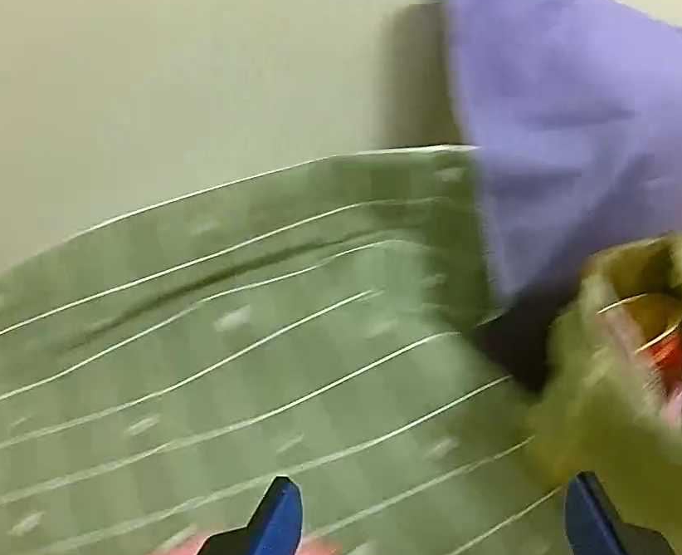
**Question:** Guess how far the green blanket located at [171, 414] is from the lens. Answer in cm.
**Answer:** 32.2

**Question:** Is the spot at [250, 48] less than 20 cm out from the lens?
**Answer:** No

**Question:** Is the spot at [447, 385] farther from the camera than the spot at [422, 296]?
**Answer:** No

